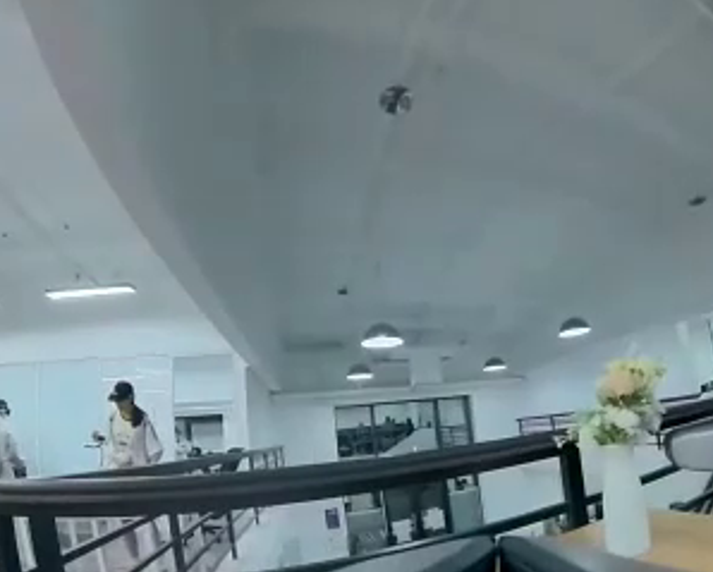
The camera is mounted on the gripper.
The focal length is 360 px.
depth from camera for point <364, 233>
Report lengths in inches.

161.8 in

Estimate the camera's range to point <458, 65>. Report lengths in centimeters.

242.5 cm

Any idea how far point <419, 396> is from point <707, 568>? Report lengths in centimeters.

699.5 cm

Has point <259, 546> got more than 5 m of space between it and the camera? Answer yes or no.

no

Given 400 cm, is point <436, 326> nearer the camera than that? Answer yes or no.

no

